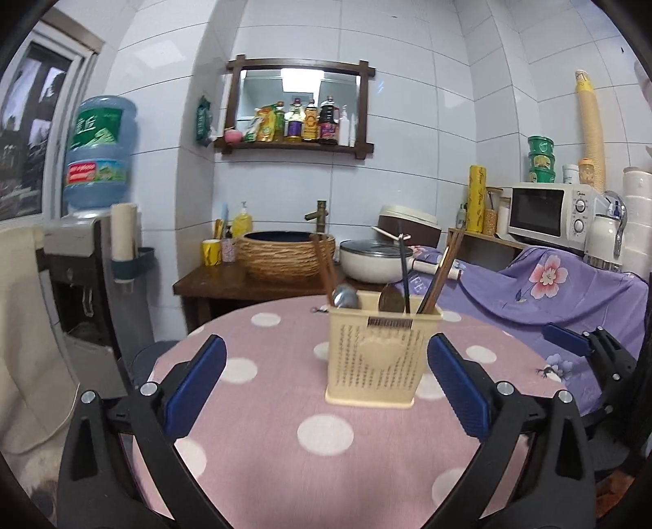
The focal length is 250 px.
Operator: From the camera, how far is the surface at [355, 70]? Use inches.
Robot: 40.6 inches
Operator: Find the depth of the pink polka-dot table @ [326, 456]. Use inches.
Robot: 9.1 inches
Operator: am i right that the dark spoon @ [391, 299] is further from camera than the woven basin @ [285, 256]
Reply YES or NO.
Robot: NO
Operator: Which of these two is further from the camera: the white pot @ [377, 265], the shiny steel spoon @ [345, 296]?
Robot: the white pot
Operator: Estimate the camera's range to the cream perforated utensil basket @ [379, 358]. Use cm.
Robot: 29.8 centimeters
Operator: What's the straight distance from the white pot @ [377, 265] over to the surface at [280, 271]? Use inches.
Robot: 12.9 inches
